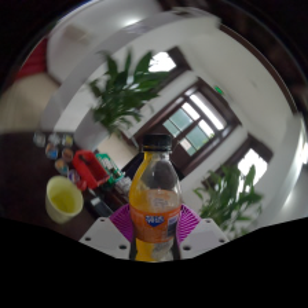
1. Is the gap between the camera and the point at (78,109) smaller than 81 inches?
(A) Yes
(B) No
A
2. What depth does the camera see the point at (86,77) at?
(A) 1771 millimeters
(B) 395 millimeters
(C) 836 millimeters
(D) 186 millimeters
C
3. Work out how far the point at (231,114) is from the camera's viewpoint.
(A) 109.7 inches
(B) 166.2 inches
A
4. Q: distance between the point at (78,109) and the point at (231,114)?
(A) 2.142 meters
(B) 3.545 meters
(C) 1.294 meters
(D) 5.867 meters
B
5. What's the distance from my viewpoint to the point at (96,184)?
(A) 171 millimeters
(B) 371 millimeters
B
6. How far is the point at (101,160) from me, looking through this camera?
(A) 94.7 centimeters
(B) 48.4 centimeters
B
